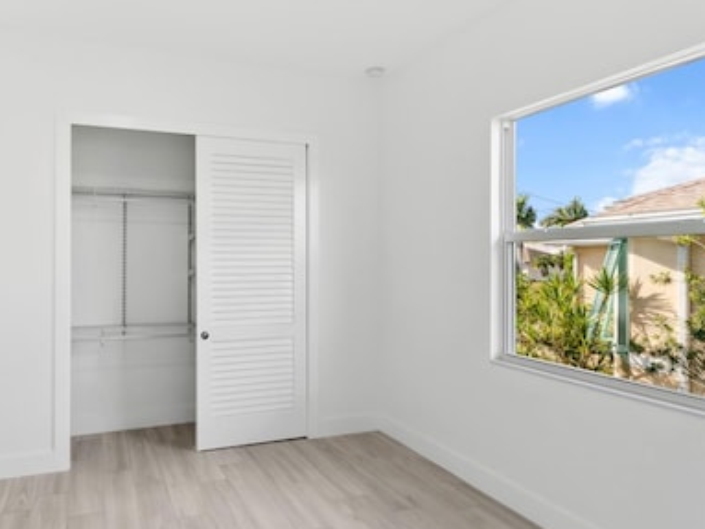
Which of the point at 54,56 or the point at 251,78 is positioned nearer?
the point at 54,56

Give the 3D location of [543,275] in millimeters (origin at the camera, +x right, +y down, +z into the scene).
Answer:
(941, 56, 2877)

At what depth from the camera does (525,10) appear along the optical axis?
9.08 feet

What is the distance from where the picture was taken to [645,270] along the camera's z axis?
240 cm

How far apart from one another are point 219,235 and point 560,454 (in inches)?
87.6

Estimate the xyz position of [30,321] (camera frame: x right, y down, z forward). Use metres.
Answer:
(-1.87, 0.33, 2.75)

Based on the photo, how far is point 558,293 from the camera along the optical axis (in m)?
2.81

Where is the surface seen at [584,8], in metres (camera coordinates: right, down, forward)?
(0.98, -1.12, 2.49)

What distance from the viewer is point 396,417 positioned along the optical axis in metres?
3.74

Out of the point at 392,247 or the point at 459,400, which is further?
the point at 392,247

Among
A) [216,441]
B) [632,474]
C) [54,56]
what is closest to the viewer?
[632,474]

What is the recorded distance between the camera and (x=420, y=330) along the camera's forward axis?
11.6 feet

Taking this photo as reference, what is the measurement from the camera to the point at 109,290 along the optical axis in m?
3.60

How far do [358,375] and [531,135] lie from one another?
1.96 meters

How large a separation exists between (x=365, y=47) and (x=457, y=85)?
62 centimetres

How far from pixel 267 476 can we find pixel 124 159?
2.42 metres

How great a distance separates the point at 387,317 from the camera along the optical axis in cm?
387

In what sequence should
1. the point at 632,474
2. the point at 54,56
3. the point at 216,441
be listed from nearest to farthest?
the point at 632,474 → the point at 54,56 → the point at 216,441

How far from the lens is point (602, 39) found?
2416 mm

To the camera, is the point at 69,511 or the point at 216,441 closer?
the point at 69,511

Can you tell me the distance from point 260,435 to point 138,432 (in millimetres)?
923

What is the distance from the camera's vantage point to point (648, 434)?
7.38 feet

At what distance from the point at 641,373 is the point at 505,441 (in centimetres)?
77
